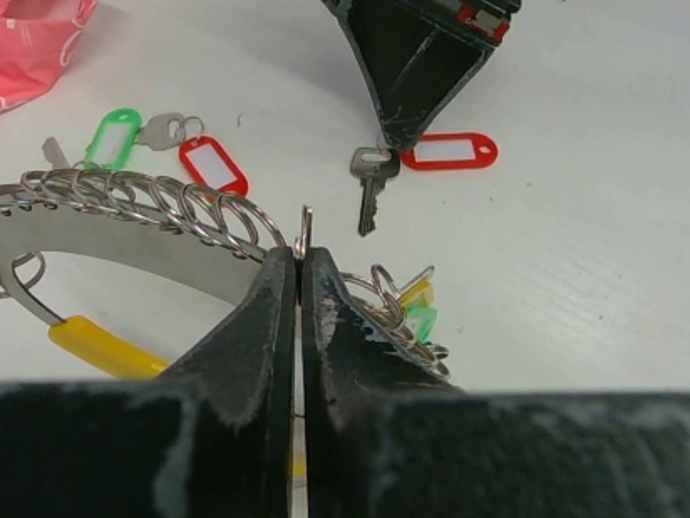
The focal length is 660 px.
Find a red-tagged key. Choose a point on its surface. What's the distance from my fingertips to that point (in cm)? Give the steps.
Where the fingertips would meet: pixel (299, 261), depth: about 14.9 cm
Red-tagged key: pixel (439, 151), depth: about 32.7 cm
Forward = object depth - fingertip depth = 32.7 - 14.9 = 17.8 cm
Right of the fingertips: about 6.7 cm
Down from the fingertips: about -3.2 cm
Distance = sqrt(forward^2 + right^2 + down^2) = sqrt(17.8^2 + 6.7^2 + (-3.2)^2) = 19.3 cm
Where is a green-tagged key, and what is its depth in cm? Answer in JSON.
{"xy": [108, 151], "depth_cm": 33.9}
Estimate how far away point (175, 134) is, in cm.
34.7
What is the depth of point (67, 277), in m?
0.297
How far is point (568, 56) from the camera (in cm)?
36.2
